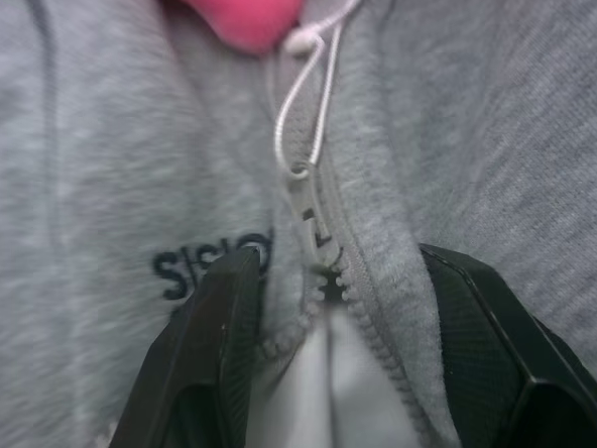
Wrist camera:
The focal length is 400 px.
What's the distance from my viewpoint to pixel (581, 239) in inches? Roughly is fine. Approximately 3 inches.
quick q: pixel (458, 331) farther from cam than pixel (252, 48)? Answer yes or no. No.
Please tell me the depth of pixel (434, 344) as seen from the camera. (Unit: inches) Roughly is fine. Approximately 3 inches.
